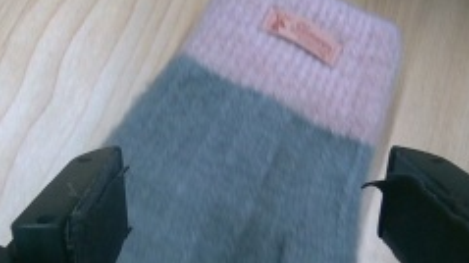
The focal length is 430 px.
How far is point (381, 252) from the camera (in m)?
0.178
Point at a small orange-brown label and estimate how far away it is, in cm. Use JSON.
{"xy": [285, 24], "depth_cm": 16.1}
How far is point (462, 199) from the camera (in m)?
0.080
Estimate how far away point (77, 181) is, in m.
0.088
